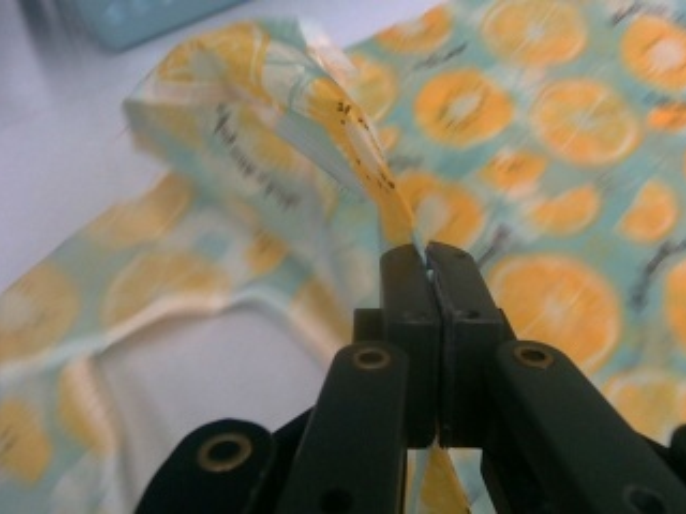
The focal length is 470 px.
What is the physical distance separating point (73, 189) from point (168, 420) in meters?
0.131

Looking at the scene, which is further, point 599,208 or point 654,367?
point 599,208

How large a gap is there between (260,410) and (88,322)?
8.6cm

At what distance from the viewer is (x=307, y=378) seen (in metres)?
0.177

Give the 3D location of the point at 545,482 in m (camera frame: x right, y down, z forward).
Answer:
(0.023, 0.026, 0.052)

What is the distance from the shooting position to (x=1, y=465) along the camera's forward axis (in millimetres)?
180

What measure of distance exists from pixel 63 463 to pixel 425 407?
15.9cm

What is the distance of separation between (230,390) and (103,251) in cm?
9.3

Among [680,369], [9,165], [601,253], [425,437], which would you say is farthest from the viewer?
[9,165]

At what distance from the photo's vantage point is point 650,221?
0.187 m

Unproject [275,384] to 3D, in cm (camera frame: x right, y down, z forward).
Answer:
(-2.5, 4.8, 17.8)

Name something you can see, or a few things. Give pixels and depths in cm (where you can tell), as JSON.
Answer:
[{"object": "printed cloth", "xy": [346, 118]}, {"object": "bag", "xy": [592, 118], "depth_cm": 21.4}]

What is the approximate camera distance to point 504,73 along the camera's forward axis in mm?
232

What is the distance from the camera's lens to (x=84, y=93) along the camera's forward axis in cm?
27.0

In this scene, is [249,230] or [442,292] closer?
[442,292]

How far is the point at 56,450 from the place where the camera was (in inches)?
7.07

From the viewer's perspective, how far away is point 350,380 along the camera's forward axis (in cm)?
6.7

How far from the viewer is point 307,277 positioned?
0.190m
